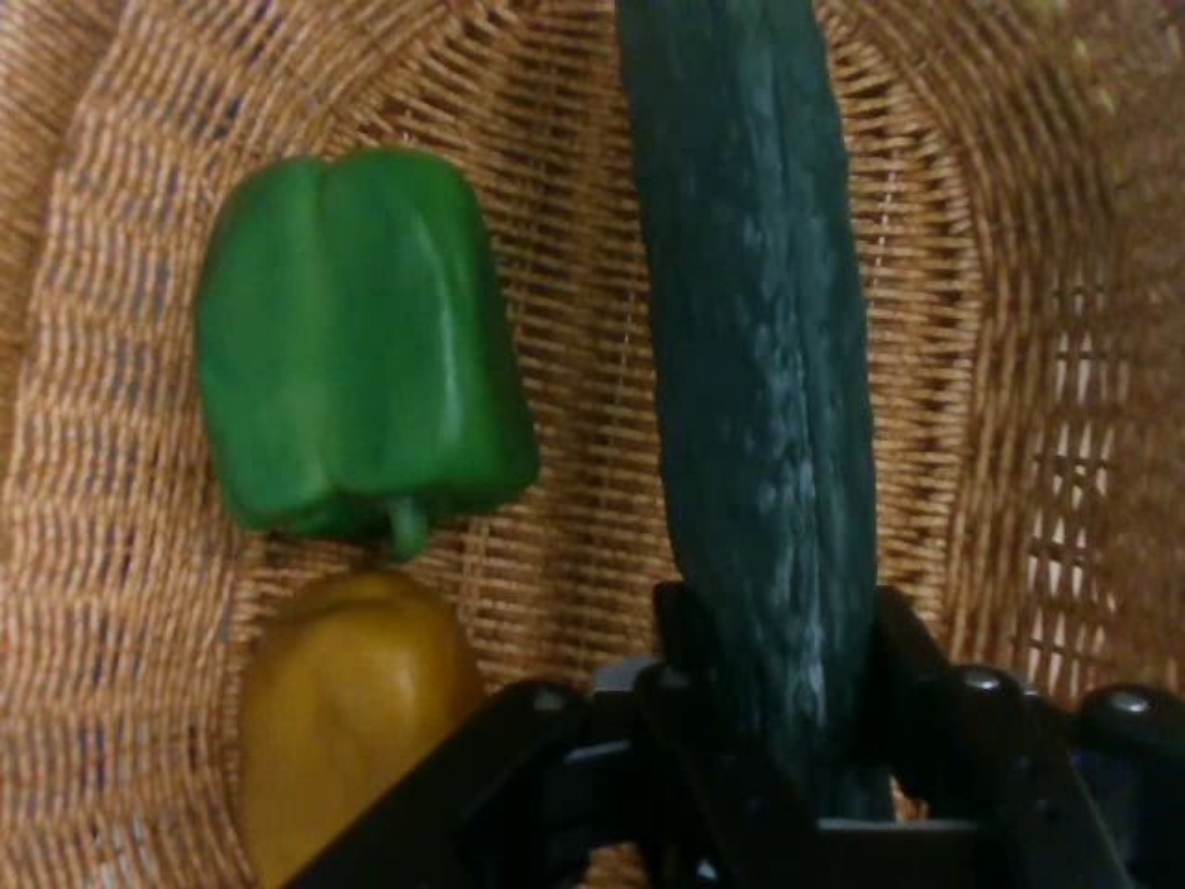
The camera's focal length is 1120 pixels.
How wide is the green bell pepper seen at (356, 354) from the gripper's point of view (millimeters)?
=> ~66 millimeters
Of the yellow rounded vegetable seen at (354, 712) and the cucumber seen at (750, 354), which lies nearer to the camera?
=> the cucumber
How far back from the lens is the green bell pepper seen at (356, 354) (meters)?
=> ~0.226 meters
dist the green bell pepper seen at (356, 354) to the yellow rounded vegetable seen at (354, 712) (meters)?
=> ~0.074 meters
